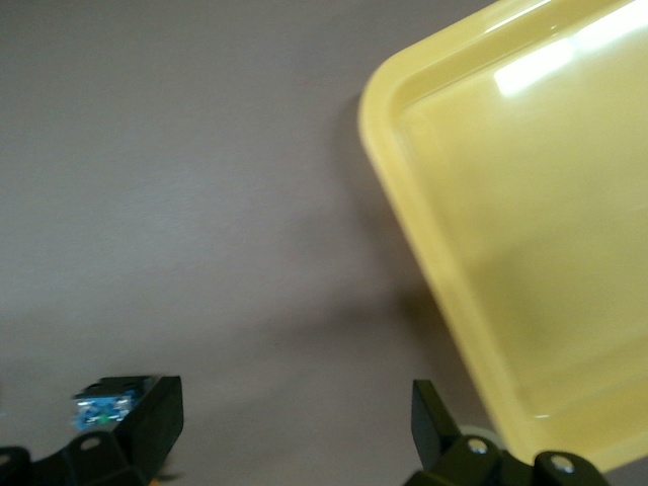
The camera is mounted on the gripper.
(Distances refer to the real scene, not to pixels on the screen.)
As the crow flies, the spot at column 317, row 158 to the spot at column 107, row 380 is 7.9 inches.
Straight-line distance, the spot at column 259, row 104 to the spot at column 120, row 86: 3.5 inches.
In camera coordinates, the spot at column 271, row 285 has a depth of 9.9 inches.
